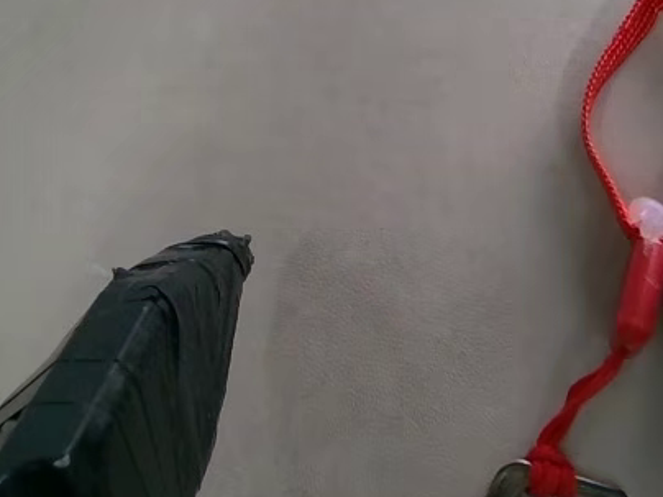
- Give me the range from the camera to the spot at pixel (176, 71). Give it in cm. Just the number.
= 13.8
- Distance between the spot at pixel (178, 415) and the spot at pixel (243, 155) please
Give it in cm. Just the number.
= 6.4
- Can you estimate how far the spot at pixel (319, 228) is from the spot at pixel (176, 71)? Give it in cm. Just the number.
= 4.9
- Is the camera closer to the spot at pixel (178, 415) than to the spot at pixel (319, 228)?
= yes
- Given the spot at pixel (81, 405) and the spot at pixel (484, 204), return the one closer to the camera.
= spot at pixel (81, 405)
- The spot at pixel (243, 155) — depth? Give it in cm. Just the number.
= 12.7
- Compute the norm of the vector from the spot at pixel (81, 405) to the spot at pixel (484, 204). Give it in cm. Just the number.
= 7.4
